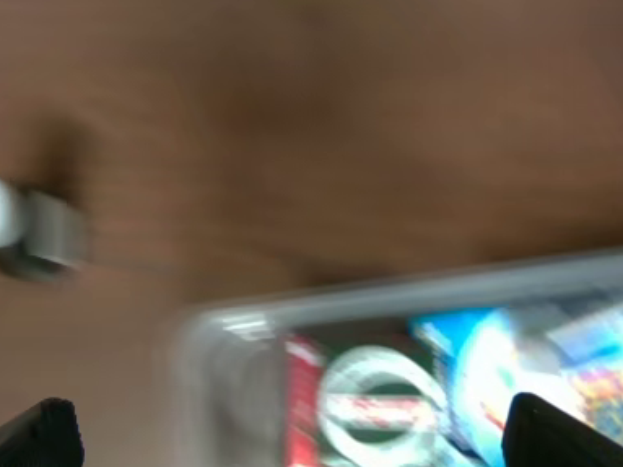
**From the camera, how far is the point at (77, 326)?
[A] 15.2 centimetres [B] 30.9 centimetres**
B

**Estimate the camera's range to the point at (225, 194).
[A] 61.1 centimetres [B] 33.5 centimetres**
B

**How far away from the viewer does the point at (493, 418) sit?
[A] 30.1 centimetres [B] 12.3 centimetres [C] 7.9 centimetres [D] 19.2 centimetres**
A

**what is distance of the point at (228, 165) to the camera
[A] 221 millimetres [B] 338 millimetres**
B

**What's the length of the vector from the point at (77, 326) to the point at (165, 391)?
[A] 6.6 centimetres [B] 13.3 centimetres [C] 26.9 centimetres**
A

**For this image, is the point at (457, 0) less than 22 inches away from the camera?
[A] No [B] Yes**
B

